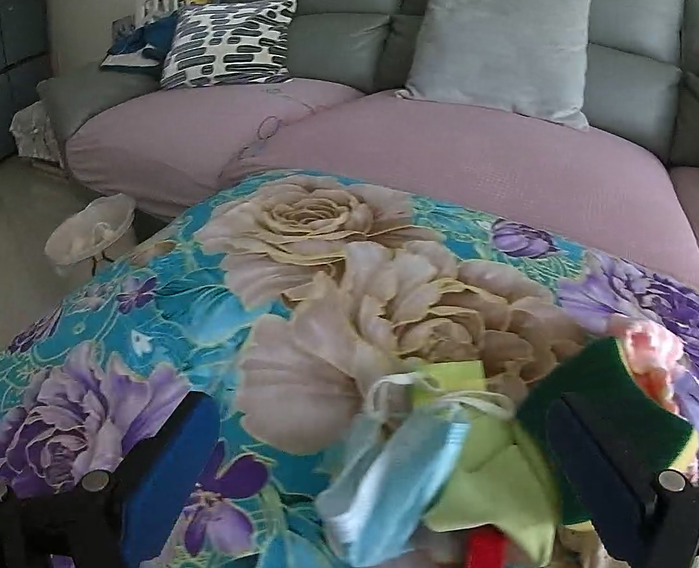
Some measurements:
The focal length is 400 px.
In camera coordinates, the floral blanket @ column 119, row 329 has a depth of 0.300 m.
Between the point at column 109, row 12 and the point at column 145, row 202, the one lying at greater depth is the point at column 109, row 12.
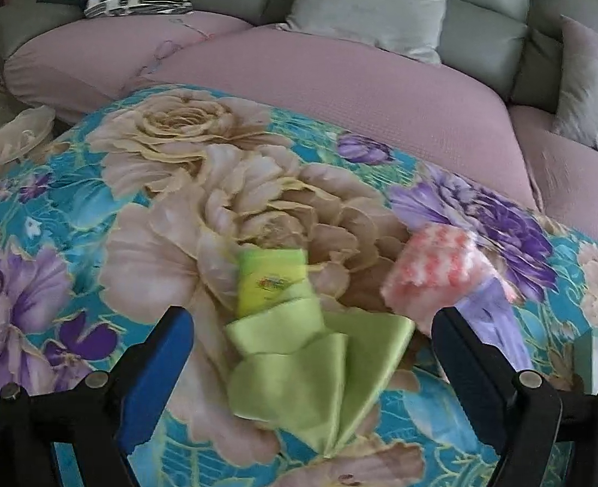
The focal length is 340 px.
In camera coordinates, the sofa @ column 367, row 107 has a depth of 0.466 m.
Between the small packet @ column 271, row 282 and the folded cloth @ column 318, row 369, the one lying at greater depth is the small packet.
